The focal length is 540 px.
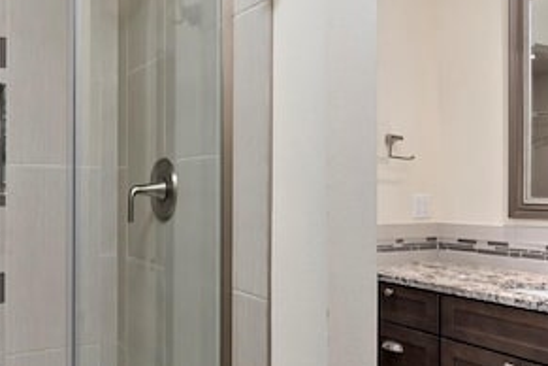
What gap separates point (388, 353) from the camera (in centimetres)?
232

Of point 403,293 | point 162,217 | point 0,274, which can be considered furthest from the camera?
point 403,293

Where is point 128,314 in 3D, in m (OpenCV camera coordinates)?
(-0.30, 0.27, 1.08)

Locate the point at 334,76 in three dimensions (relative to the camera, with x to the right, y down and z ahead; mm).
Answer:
(94, -178, 934)

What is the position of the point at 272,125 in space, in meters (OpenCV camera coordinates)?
(-0.01, -0.11, 1.04)

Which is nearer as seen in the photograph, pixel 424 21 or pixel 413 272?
pixel 413 272

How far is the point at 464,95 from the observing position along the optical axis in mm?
2769

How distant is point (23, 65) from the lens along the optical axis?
1.56 metres

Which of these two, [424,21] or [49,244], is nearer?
[49,244]

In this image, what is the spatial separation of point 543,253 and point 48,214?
6.56 ft

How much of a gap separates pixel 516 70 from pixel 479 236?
76 centimetres

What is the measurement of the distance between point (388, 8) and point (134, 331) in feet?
7.18

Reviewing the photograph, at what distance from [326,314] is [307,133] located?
31cm

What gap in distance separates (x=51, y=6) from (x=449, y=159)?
2006 millimetres

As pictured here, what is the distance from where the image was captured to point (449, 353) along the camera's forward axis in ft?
6.82

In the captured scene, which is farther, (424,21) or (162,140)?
(424,21)

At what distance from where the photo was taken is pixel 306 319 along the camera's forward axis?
37.8 inches

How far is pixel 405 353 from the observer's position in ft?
7.36

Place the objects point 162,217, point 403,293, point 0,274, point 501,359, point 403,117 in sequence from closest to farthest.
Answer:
point 162,217
point 0,274
point 501,359
point 403,293
point 403,117

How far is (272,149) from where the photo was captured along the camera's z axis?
1.04 m

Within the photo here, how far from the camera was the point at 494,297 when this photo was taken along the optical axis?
6.30ft

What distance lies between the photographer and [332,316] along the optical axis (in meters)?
0.93

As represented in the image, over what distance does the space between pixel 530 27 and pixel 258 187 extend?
1.95 m
